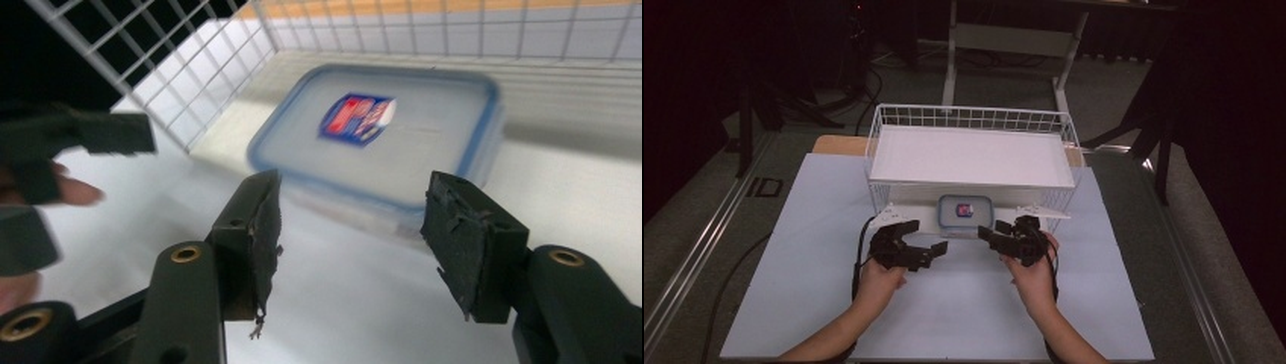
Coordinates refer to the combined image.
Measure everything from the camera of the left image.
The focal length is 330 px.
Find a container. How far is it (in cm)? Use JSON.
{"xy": [379, 136], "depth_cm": 16.3}
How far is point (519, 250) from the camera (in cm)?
6.8
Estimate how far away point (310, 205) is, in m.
0.238
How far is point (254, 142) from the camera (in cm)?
19.6
